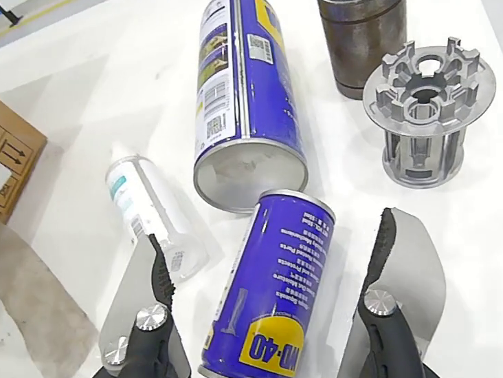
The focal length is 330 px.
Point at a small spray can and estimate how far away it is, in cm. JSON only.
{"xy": [265, 291], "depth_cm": 15.1}
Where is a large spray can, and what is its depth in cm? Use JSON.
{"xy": [248, 98], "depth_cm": 18.3}
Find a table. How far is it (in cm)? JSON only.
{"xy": [488, 284], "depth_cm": 15.9}
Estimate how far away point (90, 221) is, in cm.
27.4
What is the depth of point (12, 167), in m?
0.326
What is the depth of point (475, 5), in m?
0.244
